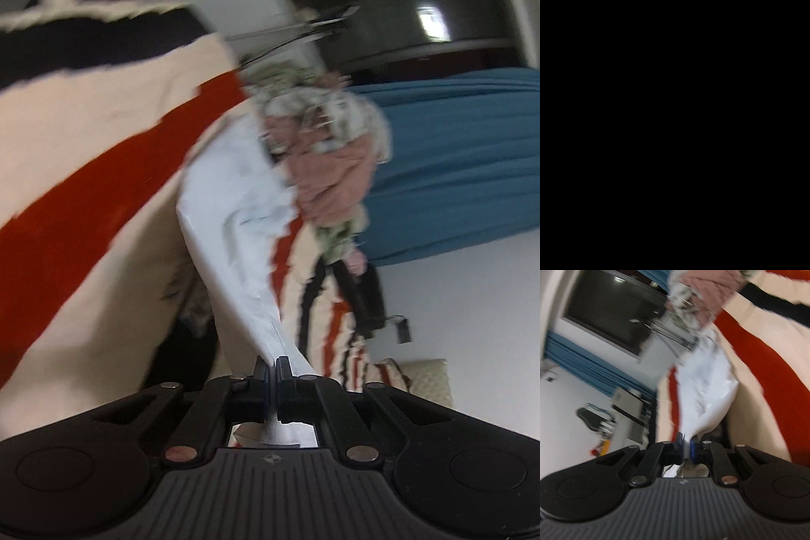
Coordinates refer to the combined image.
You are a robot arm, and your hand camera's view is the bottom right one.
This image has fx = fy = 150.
From where the picture was taken, point 665,323 is about 1.7 meters away.
The estimated distance from point 597,329 to point 738,317 is 2.0 meters.
Of point 650,351 and point 738,317, the one nearer the lens is point 738,317.
The depth of point 648,348 minus the depth of point 745,369 comes out to 1.6 meters.
Along the camera's viewing axis, point 630,410 is 1.6 meters out.
From where the picture was taken, point 597,329 is about 1.8 meters away.
